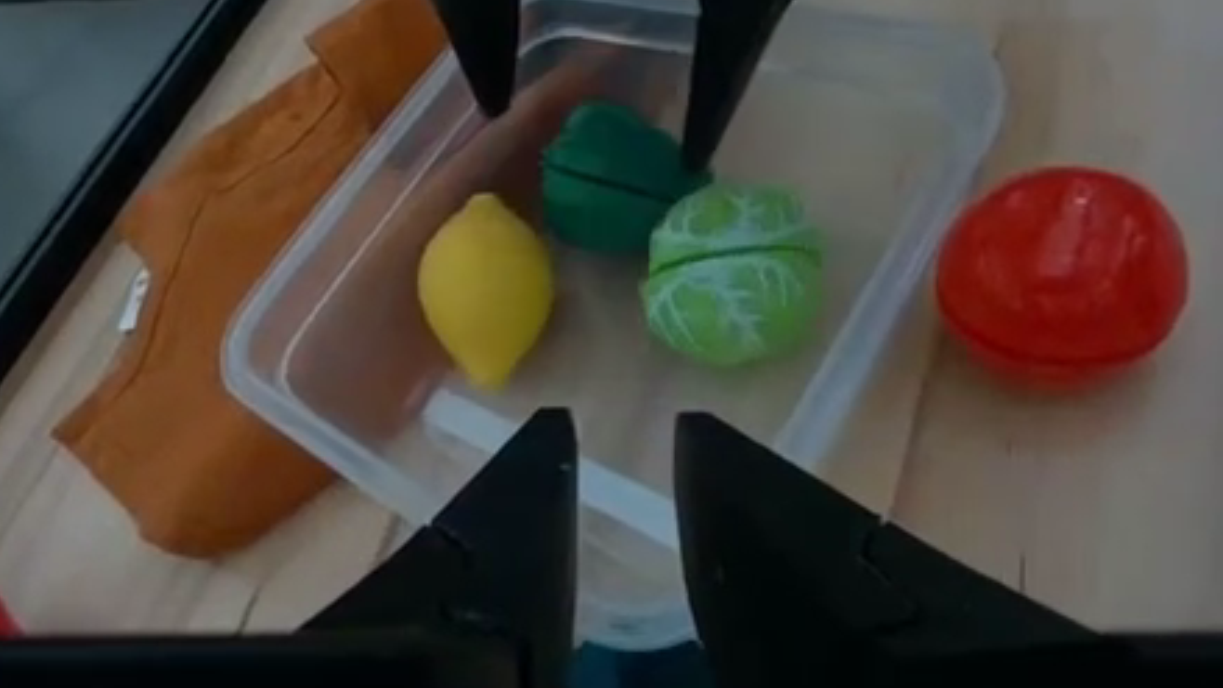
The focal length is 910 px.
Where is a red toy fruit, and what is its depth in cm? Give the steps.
Pixel: (1060, 282)
Endpoints: (1061, 168), (1061, 385)
Span in pixels = 385 - 168 = 217 px
Real span: about 5.3 cm
Distance from the camera = focal length * real span / span in pixels = 910 * 5.3 / 217 = 22.2 cm
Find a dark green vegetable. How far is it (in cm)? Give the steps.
Pixel: (614, 179)
Endpoints: (557, 237), (657, 129)
Span in pixels = sqrt((657 - 557)^2 + (237 - 129)^2) = 147 px
Real span: about 4.6 cm
Distance from the camera = focal length * real span / span in pixels = 910 * 4.6 / 147 = 28.5 cm
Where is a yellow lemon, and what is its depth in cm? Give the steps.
Pixel: (486, 263)
Endpoints: (431, 236), (536, 341)
Span in pixels = sqrt((536 - 431)^2 + (341 - 236)^2) = 148 px
Real span: about 4.7 cm
Distance from the camera = focal length * real span / span in pixels = 910 * 4.7 / 148 = 28.9 cm
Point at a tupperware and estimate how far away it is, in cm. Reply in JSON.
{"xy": [867, 115], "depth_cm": 30.5}
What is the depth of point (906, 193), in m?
0.281
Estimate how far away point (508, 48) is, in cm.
26.6
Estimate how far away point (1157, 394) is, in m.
0.223
